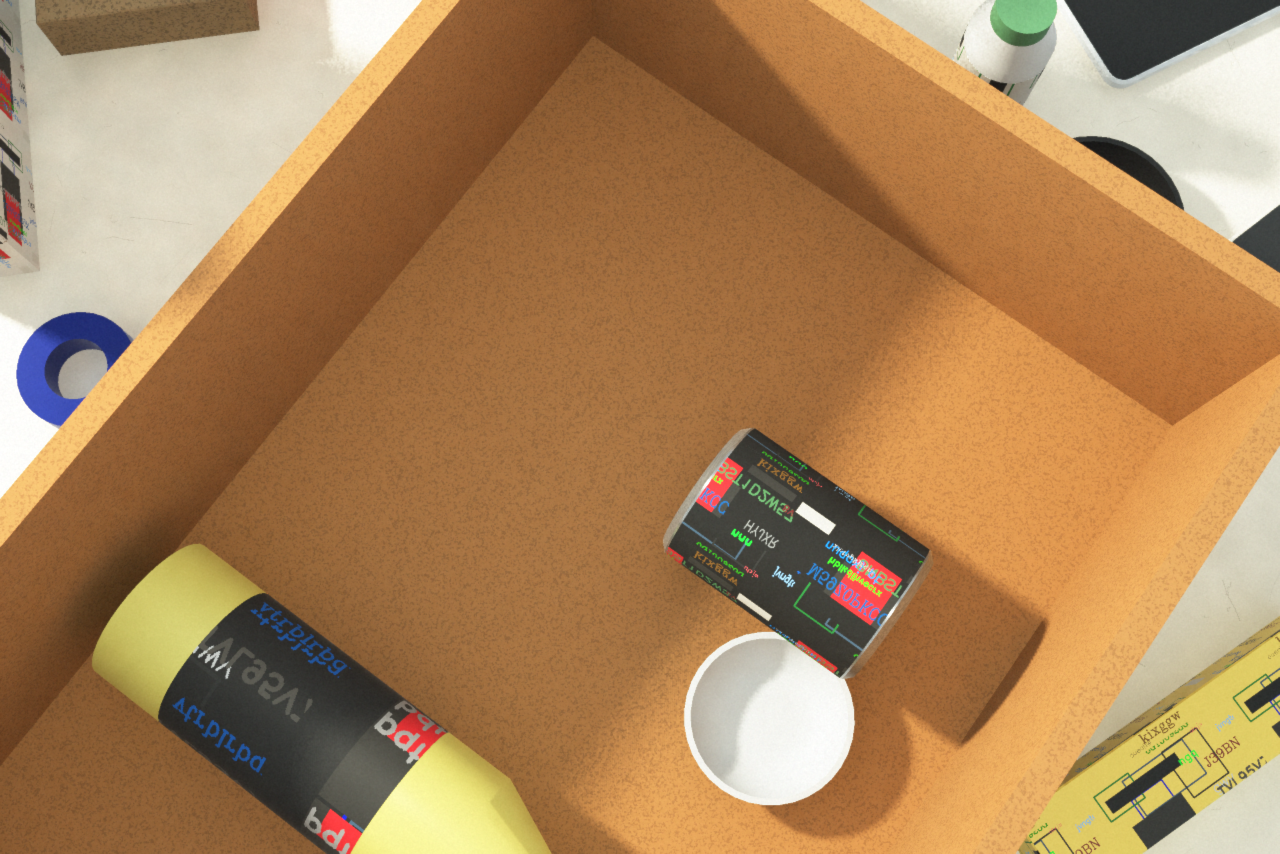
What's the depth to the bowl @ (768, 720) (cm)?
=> approximately 73.8 centimetres
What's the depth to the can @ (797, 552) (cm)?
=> approximately 68.0 centimetres
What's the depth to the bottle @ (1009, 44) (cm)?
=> approximately 74.4 centimetres
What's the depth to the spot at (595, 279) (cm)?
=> approximately 79.5 centimetres
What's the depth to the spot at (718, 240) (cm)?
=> approximately 80.1 centimetres
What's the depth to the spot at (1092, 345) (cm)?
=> approximately 75.8 centimetres
